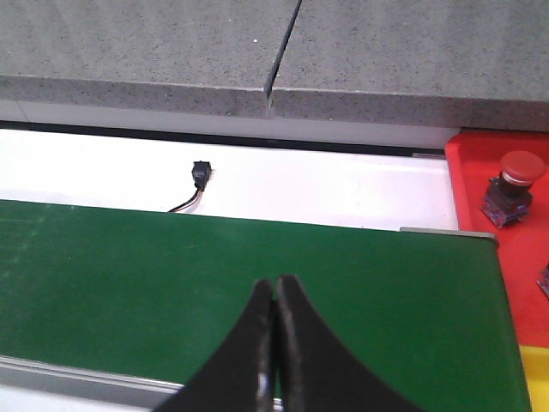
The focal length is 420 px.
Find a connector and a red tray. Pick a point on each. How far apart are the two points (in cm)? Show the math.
Connector: pixel (201, 172), depth ≈ 50.5 cm
Red tray: pixel (473, 152), depth ≈ 49.2 cm
Difference in the image plane ≈ 31.9 cm
Depth difference = 50.5 - 49.2 = 1.3 cm
Total distance = sqrt(difference in the image plane^2 + depth difference^2) = sqrt(31.9^2 + 1.3^2) = 31.9 cm
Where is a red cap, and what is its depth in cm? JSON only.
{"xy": [523, 166], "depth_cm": 38.9}
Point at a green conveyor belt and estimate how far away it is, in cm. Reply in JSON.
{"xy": [129, 292], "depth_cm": 33.9}
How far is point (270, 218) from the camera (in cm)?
47.1
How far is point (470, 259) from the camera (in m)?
0.338
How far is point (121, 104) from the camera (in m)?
0.529
